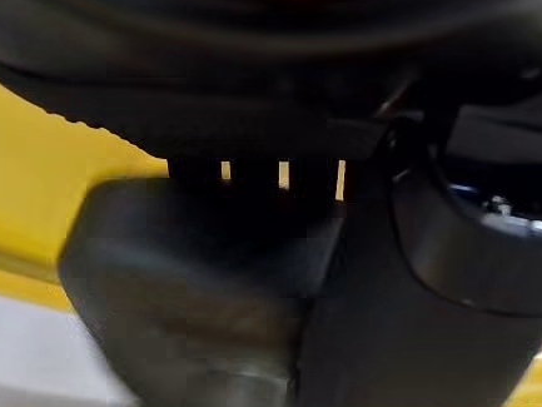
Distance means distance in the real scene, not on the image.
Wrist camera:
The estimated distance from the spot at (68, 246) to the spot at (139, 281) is 21 mm.
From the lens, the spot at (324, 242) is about 94 mm away.
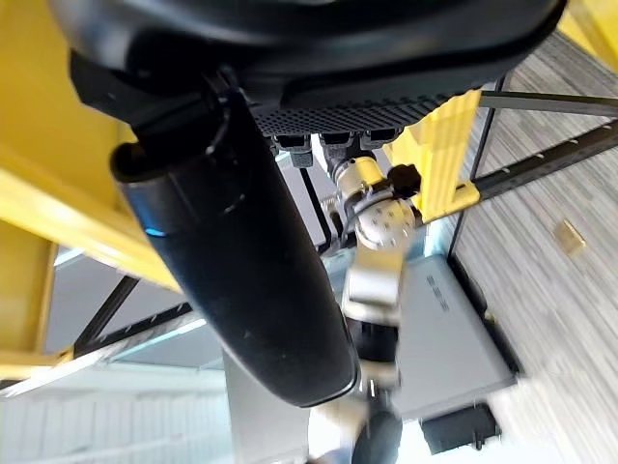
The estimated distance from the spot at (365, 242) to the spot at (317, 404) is 257 mm.
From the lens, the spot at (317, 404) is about 90 mm away.
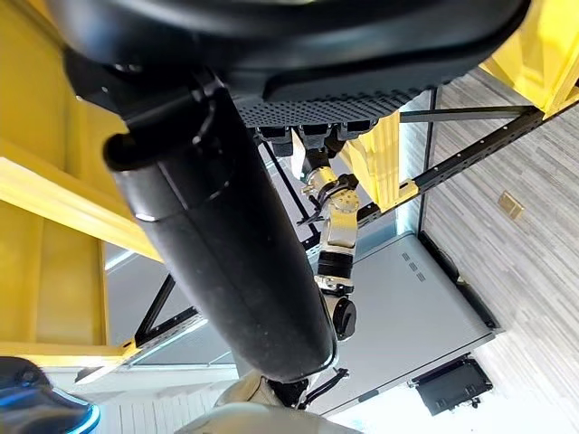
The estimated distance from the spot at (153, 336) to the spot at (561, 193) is 1613 mm.
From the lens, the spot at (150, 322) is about 828 mm away.
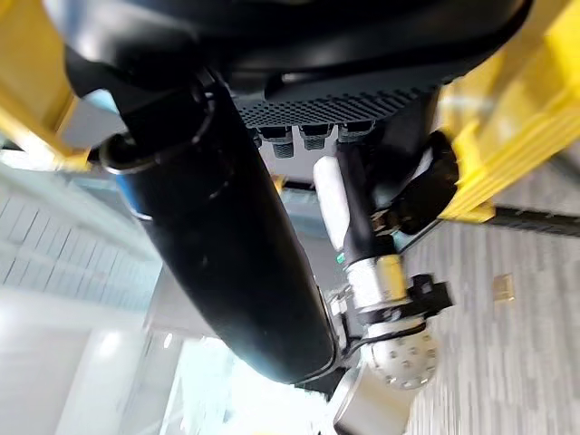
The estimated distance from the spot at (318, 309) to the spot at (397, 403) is 246 mm.
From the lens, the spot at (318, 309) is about 85 mm away.
